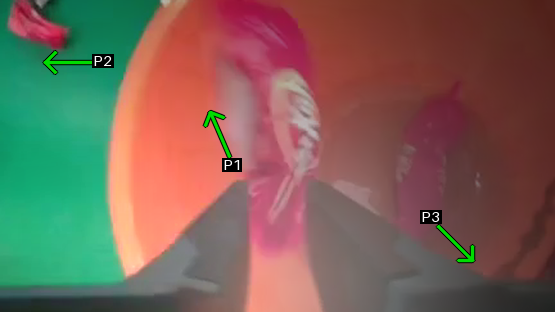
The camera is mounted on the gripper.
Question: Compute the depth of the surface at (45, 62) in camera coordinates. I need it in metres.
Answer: 0.372

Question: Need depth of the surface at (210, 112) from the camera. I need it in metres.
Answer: 0.173

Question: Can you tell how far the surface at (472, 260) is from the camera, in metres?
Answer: 0.195

